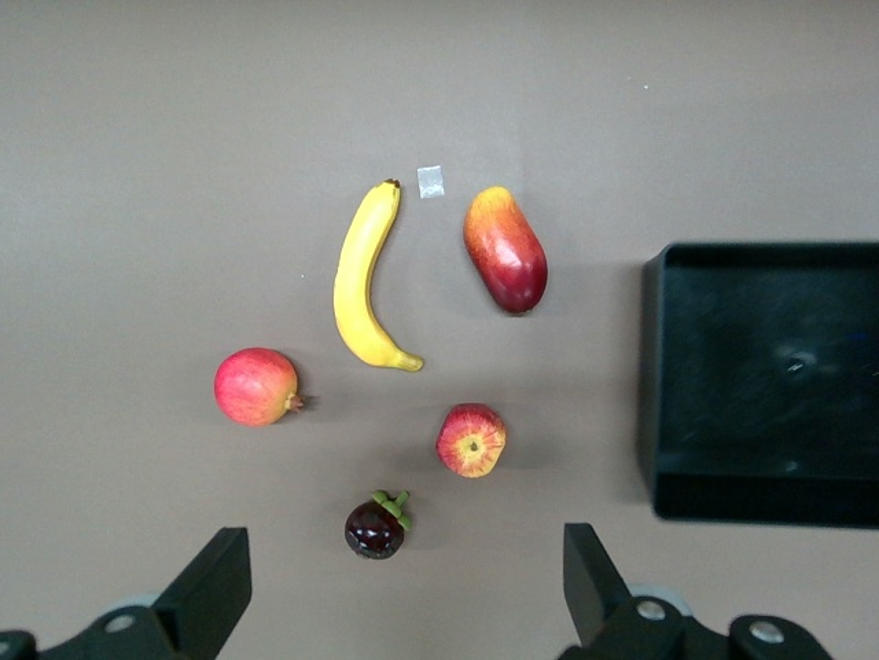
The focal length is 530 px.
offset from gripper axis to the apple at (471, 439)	right by 3.6 cm and down by 6.5 cm
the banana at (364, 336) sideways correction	left by 6.8 cm
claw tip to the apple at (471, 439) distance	34.2 cm
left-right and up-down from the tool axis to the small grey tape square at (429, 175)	left by 0.5 cm and up by 19.0 cm
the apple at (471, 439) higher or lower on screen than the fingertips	higher
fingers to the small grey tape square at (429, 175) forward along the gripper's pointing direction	38.6 cm
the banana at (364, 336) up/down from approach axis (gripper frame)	up by 3.0 cm
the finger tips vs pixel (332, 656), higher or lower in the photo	higher
